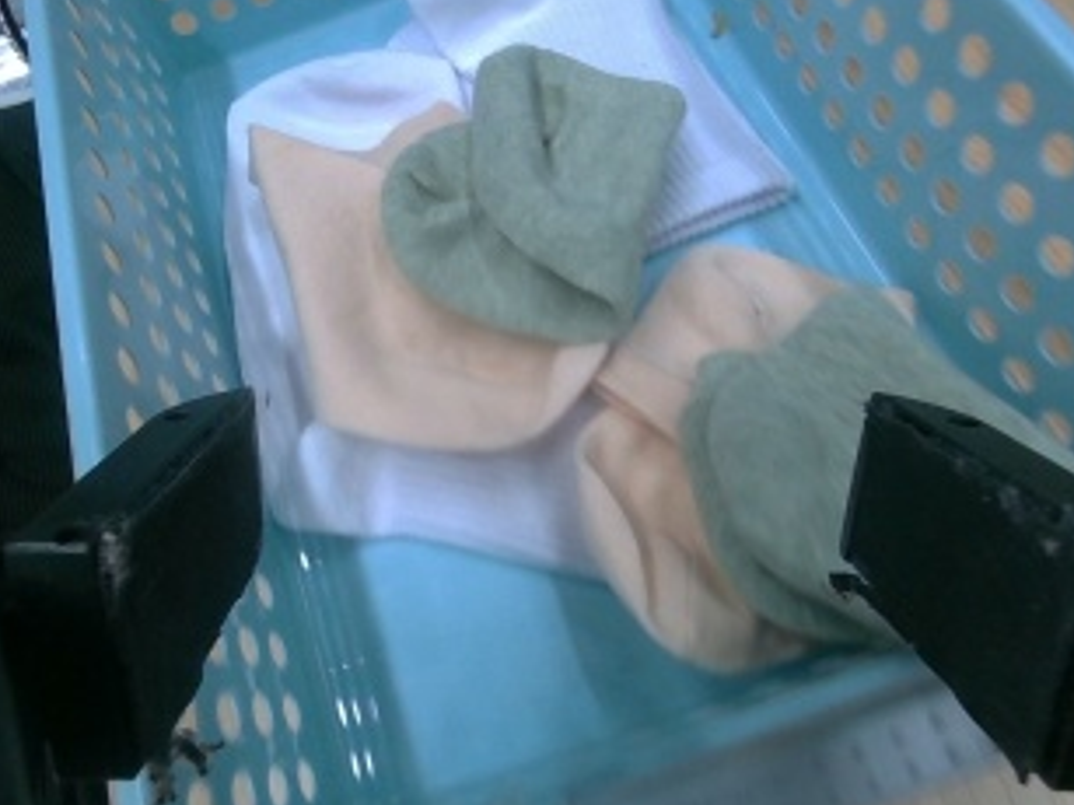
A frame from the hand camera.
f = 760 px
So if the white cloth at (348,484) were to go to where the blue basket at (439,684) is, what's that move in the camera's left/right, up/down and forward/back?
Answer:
Right: 2.5 cm, down: 5.0 cm, back: 1.0 cm
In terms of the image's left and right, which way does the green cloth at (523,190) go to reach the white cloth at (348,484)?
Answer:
Left
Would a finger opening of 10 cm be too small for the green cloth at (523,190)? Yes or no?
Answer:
No
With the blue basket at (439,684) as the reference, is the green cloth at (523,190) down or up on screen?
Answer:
Up
